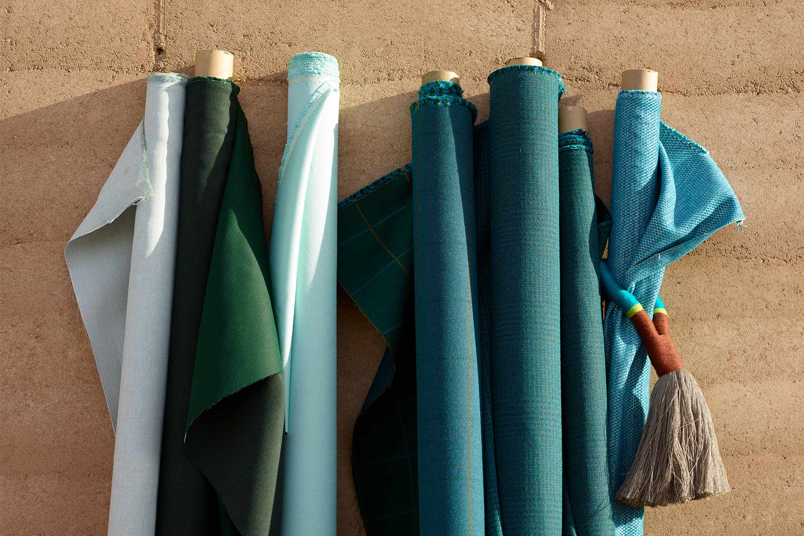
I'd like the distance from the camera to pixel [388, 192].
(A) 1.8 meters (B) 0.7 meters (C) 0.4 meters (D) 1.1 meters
A
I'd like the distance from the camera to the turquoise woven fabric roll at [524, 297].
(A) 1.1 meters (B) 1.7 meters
B
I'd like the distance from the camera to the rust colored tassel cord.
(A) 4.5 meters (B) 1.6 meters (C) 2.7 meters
B
